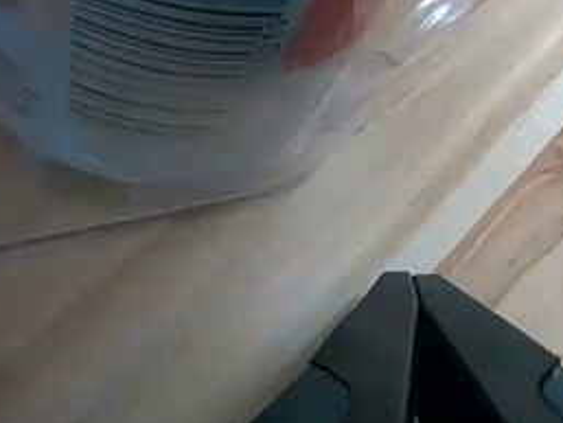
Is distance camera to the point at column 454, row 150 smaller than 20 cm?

yep

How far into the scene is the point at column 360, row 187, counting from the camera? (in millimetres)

It's 116 mm away.

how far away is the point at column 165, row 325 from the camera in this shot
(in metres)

0.099 m.

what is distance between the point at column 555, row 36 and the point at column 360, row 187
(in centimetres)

Just about 6.2 cm.

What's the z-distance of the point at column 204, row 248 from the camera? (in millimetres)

I'd say 104 mm.

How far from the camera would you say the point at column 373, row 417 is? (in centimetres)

It's 6.4 cm away.

